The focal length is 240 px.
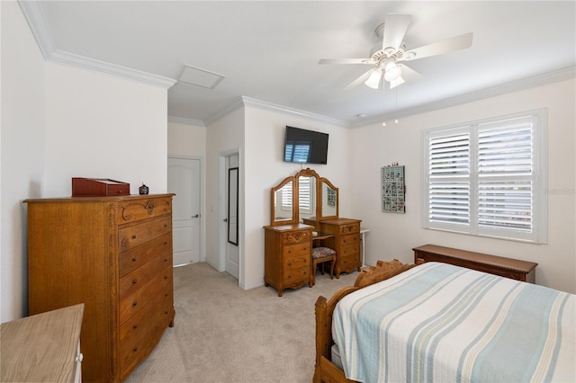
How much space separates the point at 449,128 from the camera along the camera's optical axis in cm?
353

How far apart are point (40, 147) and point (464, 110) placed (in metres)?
4.85

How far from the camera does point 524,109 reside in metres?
2.92

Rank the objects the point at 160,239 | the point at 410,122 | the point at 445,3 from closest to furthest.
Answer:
the point at 445,3
the point at 160,239
the point at 410,122

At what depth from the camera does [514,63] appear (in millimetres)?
2502

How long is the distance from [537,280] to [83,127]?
205 inches

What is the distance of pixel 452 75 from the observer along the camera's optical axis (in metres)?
2.78

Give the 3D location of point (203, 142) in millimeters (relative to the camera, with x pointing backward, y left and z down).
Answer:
(-4676, 1622, -945)

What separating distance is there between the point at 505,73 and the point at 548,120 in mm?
731

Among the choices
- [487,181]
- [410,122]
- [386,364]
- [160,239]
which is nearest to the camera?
[386,364]

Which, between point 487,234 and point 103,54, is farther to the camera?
point 487,234

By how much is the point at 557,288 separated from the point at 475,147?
5.96 ft

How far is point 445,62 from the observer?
248 centimetres

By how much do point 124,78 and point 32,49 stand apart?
2.52 ft

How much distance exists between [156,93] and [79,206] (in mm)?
1719

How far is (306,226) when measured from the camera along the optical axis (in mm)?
3652

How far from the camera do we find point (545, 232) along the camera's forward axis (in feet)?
9.08

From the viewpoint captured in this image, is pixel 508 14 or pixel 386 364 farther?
pixel 508 14

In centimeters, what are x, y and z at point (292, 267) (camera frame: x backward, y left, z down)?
(-342, -6, 107)

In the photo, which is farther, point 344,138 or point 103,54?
point 344,138

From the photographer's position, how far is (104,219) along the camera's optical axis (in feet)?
5.25

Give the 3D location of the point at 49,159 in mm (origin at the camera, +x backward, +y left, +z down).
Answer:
(-2232, 2190, -294)

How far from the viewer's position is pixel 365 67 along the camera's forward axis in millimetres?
2623
